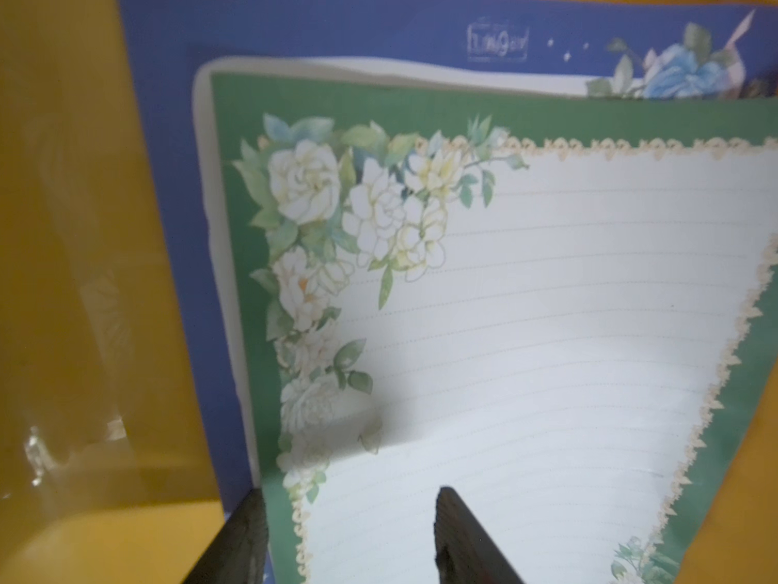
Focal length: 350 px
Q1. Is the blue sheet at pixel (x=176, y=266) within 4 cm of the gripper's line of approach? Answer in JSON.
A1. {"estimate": false}

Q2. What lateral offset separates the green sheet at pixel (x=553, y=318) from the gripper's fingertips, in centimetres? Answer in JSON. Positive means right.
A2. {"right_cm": 6.1}

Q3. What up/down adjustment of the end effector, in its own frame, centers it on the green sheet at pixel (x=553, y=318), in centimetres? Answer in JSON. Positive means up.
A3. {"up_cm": 3.8}

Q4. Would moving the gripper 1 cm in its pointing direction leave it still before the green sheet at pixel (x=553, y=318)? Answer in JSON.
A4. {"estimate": true}

